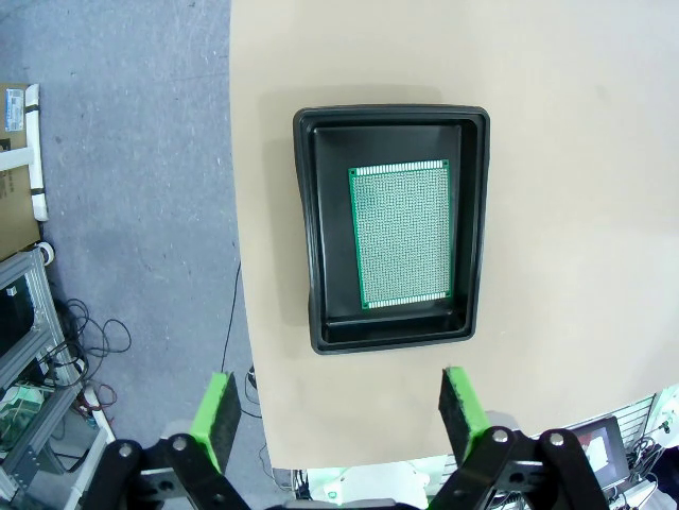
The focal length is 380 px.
depth at the board at x=401, y=234: 30.4 cm
the spot at x=661, y=344 depth from viewpoint: 39.5 cm
the spot at x=180, y=339 behind the spot at x=456, y=77 (depth): 103.5 cm
the spot at x=345, y=23 distance from the board at x=401, y=234: 17.1 cm
larger camera distance the spot at x=553, y=387 or the spot at x=345, y=23: The spot at x=553, y=387
straight-line distance the spot at x=180, y=339 to the spot at x=642, y=308: 136.2 cm
Distance (the spot at x=582, y=326, the spot at x=456, y=77): 29.8 cm
the spot at x=642, y=308 depth estimate: 36.6 cm
